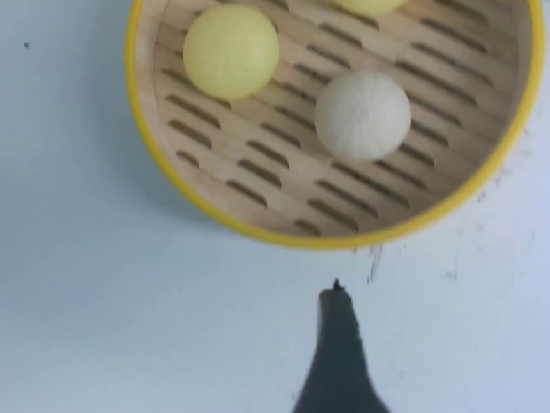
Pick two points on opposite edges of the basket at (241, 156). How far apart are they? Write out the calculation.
Actual span: about 21.7 cm
Edges: (131, 100), (533, 100)
Span in pixels = 533 - 131 = 402 px
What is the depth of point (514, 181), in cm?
34.9
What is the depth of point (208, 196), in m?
0.34
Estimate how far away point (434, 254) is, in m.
0.36
